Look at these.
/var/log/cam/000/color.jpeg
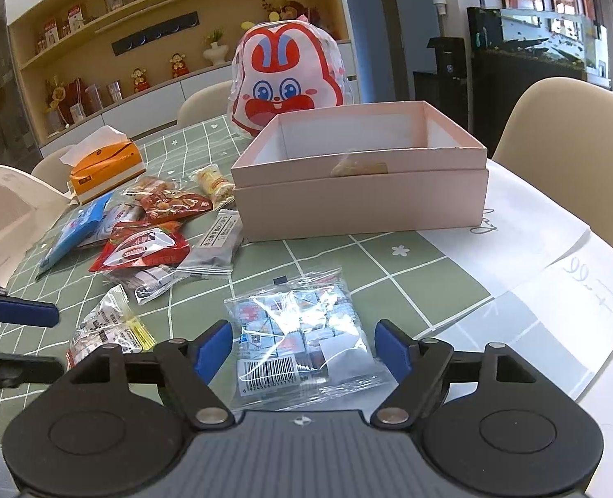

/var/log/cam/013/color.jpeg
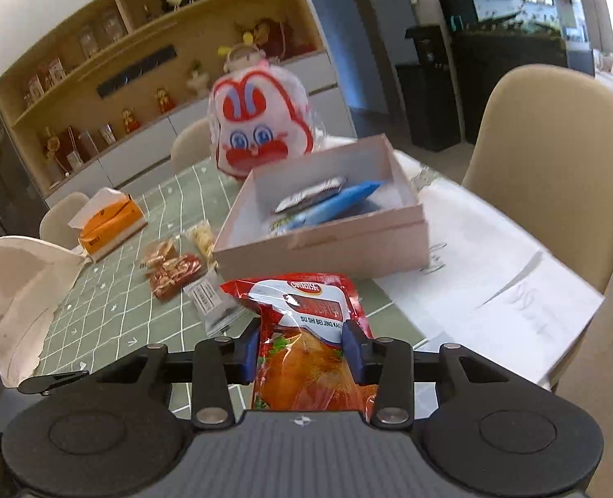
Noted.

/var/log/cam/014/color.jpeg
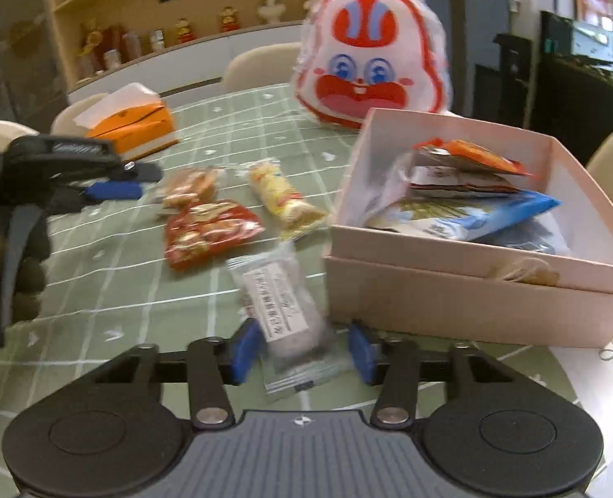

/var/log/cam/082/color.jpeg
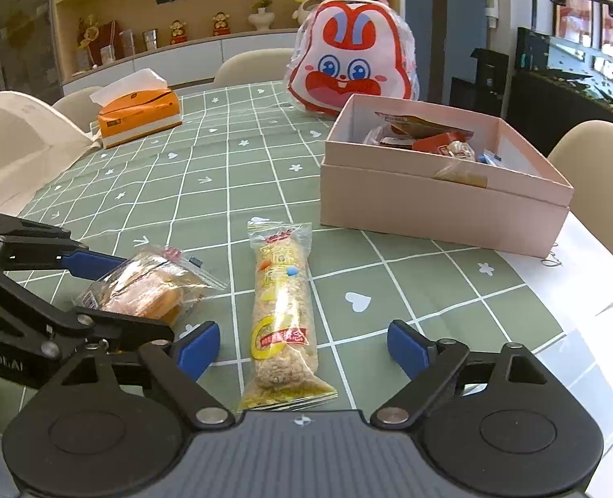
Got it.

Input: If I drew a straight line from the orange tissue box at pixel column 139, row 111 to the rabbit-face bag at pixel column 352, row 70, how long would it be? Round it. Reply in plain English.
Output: The distance is about 37 cm.
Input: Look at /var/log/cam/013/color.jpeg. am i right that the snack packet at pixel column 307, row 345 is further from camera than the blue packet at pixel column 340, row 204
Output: No
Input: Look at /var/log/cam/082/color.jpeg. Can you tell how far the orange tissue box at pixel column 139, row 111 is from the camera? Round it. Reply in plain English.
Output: It's 44 cm away.
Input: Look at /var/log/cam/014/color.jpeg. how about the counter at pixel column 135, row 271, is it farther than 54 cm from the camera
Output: No
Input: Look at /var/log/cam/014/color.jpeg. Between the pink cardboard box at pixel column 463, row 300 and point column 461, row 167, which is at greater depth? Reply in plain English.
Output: Point column 461, row 167, it's more distant.
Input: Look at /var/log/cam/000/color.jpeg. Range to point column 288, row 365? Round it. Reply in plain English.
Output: The camera is 13 cm from point column 288, row 365.
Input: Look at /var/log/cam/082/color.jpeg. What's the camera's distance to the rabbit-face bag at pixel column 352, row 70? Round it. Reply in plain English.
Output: The camera is 41 cm from the rabbit-face bag at pixel column 352, row 70.
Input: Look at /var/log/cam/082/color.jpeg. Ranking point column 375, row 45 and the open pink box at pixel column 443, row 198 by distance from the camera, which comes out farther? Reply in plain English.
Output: Point column 375, row 45.
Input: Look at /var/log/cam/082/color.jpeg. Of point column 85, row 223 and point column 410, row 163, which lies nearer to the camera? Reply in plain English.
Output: Point column 410, row 163 is closer.
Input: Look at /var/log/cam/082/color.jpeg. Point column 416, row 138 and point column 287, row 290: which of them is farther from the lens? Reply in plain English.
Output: I think point column 416, row 138.
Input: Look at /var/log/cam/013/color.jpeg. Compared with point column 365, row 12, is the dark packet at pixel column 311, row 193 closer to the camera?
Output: Yes
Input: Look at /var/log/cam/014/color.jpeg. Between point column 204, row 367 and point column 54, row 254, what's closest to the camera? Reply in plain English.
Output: Point column 204, row 367 is in front.
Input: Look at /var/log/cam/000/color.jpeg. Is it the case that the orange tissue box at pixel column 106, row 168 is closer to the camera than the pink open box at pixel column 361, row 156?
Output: No
